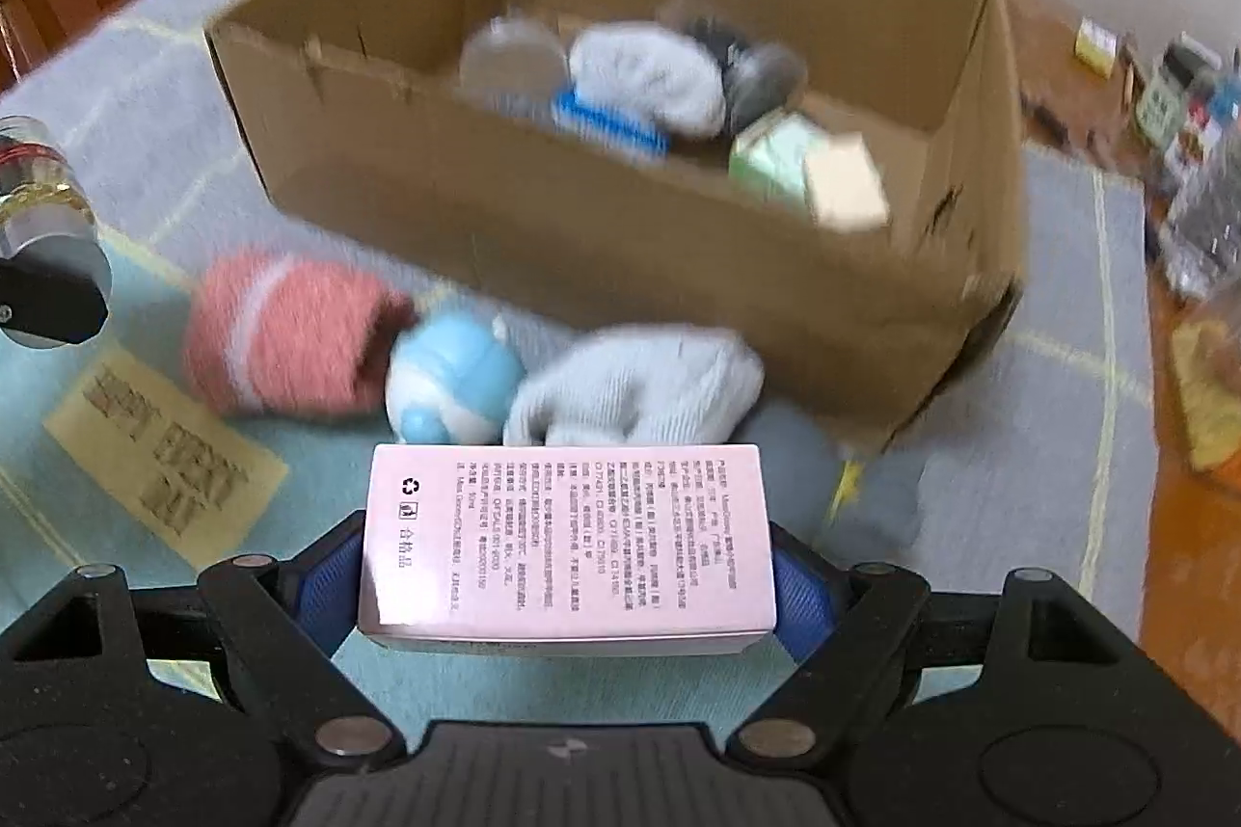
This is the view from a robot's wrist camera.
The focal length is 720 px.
If you stuck a marker halfway between the blue-and-white toy at <453, 382> and the grey-white sock at <641, 382>, which side of the marker would the blue-and-white toy at <453, 382> be on, left or right?
left

So that the arms' paths don't cross, which object should the left-hand arm in the image handle, the grey-white sock at <641, 382> or the blue-and-white toy at <453, 382>?
the blue-and-white toy

After rotating the image 180 degrees, is the grey toy at <795, 464> on the left or right of the pink rolled sock at <294, 338>?
left

